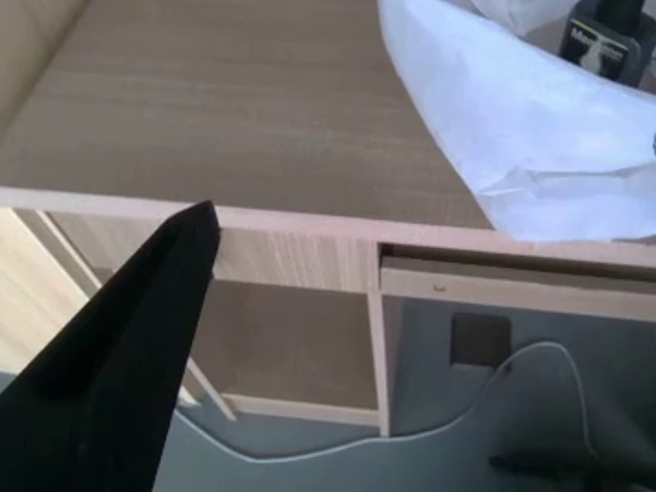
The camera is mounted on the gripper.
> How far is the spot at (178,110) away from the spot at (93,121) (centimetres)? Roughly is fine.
7cm.
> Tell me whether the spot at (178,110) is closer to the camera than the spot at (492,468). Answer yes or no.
Yes.
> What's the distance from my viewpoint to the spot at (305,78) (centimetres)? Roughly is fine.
56cm.
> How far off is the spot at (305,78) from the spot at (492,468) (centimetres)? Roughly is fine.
77cm.
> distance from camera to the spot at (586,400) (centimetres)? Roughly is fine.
107cm.
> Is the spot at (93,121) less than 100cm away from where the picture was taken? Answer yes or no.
Yes.
